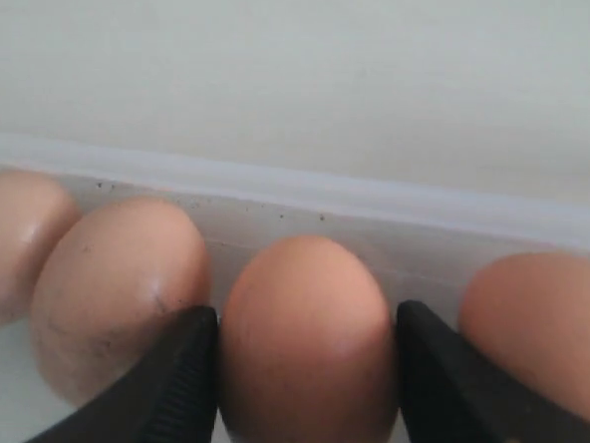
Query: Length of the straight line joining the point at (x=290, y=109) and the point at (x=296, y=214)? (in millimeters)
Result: 33 millimeters.
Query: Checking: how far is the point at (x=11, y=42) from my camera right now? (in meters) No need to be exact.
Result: 0.18 meters.
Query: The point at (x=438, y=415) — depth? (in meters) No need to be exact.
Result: 0.09 meters.
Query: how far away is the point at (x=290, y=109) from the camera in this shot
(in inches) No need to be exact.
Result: 6 inches.
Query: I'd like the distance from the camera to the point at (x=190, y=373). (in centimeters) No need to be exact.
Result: 10 centimeters.
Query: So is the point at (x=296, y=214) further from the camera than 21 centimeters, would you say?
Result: No.
